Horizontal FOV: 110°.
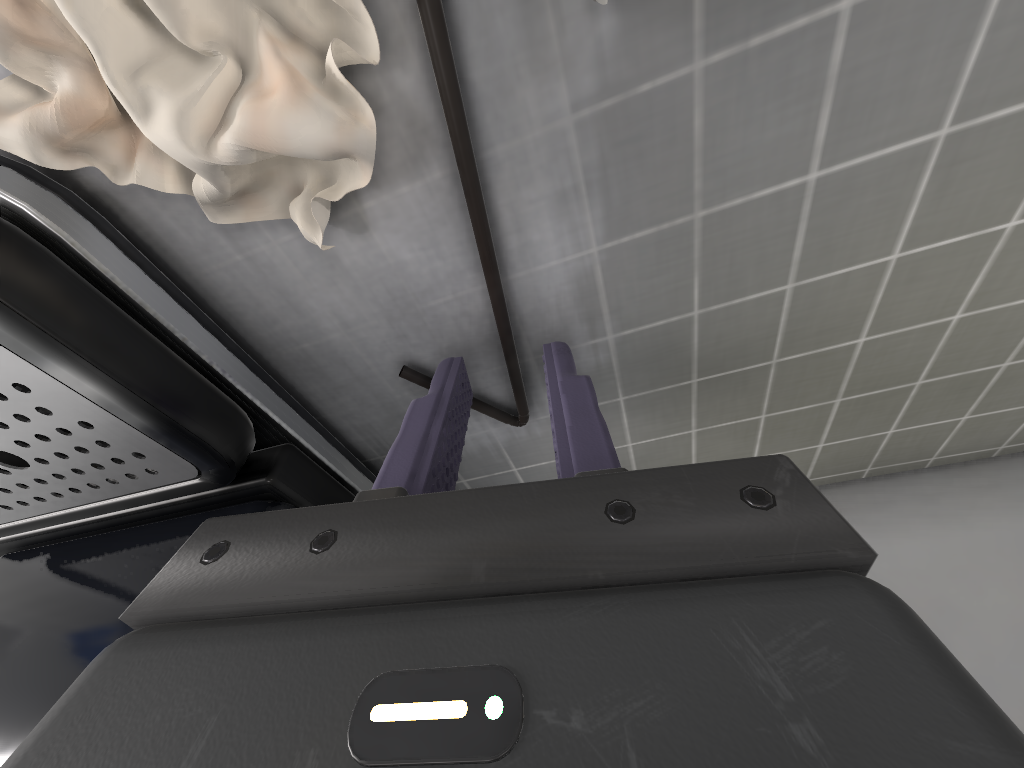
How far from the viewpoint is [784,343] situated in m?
0.164

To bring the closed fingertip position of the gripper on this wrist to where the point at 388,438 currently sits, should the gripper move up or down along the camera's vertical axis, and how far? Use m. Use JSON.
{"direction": "down", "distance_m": 0.037}

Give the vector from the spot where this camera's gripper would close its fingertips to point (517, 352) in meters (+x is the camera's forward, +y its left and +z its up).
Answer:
(0.013, -0.005, 0.009)

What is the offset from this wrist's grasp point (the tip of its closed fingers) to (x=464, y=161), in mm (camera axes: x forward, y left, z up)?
(-45, 12, 60)

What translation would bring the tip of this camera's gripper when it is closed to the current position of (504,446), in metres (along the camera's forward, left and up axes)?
(0.060, 0.002, -0.042)

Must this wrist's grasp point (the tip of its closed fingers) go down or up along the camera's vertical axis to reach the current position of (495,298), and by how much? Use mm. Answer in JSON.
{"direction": "up", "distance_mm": 27}

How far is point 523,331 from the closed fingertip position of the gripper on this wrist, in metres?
0.019

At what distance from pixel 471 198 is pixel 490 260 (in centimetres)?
2.1

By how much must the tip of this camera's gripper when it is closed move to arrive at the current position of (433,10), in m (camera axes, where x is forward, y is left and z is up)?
(-0.066, 0.016, 0.084)

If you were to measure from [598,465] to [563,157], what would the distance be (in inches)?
3.72

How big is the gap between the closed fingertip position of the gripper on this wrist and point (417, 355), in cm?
4.4

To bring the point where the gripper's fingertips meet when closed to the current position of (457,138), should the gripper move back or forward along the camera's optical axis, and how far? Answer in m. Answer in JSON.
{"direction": "back", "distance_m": 0.049}

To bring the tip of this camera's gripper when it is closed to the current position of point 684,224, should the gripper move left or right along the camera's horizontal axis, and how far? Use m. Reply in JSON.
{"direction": "right", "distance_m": 0.063}

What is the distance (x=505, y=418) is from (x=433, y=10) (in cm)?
14.7

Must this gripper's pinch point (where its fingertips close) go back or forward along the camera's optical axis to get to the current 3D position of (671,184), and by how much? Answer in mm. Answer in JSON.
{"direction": "back", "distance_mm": 34}

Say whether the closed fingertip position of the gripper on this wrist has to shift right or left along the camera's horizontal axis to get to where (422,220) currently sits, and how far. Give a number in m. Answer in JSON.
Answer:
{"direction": "left", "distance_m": 0.029}

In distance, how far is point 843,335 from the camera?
6.36 inches

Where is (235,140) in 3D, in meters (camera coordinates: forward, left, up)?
(0.086, 0.066, 0.058)

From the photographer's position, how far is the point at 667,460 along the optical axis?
22.5 centimetres

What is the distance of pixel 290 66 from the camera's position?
0.085 metres
